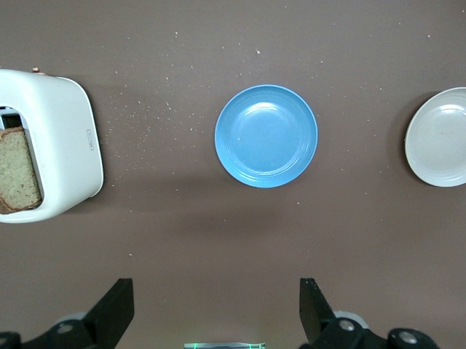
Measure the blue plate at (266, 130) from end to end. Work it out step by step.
Physical size ≈ 19.7 cm
Endpoints: (266, 85), (266, 187)
Size in the image = 187 − 85 = 102 px
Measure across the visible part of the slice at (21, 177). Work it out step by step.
Physical size ≈ 11.7 cm
Endpoints: (21, 126), (21, 210)
Size in the image = 210 − 126 = 84 px
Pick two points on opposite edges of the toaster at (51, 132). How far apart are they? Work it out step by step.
Physical size ≈ 22.5 cm
Endpoints: (51, 76), (51, 217)
Size in the image = 217 − 76 = 141 px
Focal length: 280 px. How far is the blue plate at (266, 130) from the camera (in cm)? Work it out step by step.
Depth = focal length × physical size / size in the image = 280 × 19.7 / 102 = 54.1 cm
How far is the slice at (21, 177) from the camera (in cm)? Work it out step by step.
Depth = focal length × physical size / size in the image = 280 × 11.7 / 84 = 39.0 cm
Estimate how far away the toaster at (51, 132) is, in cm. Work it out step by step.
Depth = focal length × physical size / size in the image = 280 × 22.5 / 141 = 44.7 cm
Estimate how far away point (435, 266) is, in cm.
64.7
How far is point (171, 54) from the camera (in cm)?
52.7
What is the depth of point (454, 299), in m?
0.668
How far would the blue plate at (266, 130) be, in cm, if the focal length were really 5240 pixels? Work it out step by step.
Depth = focal length × physical size / size in the image = 5240 × 19.7 / 102 = 1012.0 cm
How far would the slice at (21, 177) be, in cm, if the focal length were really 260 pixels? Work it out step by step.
Depth = focal length × physical size / size in the image = 260 × 11.7 / 84 = 36.2 cm
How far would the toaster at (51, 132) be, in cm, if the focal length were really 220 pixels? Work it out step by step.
Depth = focal length × physical size / size in the image = 220 × 22.5 / 141 = 35.1 cm
